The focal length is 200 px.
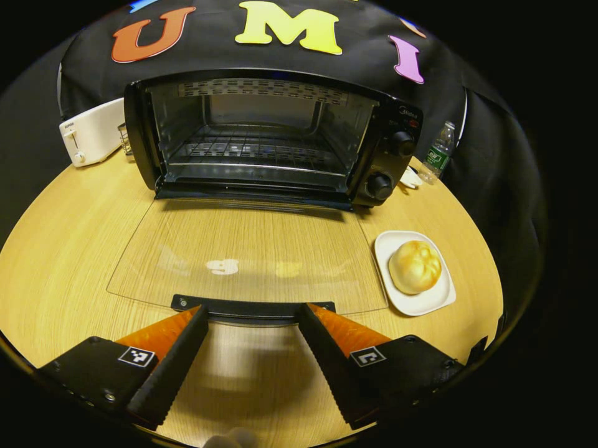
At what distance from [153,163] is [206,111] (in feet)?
0.589

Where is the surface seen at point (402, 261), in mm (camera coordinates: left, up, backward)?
(-122, -46, -204)

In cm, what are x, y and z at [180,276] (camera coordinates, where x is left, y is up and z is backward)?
(11.5, -6.0, -16.6)

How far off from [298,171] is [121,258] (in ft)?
0.840

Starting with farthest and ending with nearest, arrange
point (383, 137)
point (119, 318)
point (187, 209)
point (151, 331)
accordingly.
point (187, 209) > point (383, 137) > point (119, 318) > point (151, 331)

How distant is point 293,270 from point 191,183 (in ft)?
0.562

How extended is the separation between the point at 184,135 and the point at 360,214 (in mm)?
293

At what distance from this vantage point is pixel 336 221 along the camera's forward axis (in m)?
0.265

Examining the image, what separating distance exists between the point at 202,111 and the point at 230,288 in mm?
336

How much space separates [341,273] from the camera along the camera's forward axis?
210 millimetres

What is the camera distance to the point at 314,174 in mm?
256

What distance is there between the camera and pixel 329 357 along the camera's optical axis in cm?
8.6

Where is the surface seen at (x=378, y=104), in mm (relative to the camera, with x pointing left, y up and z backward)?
(-91, 137, -160)

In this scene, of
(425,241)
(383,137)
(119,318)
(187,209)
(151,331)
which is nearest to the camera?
(151,331)

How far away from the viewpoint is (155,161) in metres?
0.185

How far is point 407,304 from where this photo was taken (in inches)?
7.70

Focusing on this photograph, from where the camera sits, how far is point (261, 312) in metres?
0.150

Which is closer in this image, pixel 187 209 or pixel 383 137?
pixel 383 137

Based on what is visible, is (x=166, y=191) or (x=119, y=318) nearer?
(x=119, y=318)

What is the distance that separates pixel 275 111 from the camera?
31.3cm

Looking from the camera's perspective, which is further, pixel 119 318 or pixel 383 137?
pixel 383 137

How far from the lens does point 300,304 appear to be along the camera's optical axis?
0.164m

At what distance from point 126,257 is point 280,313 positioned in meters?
0.183
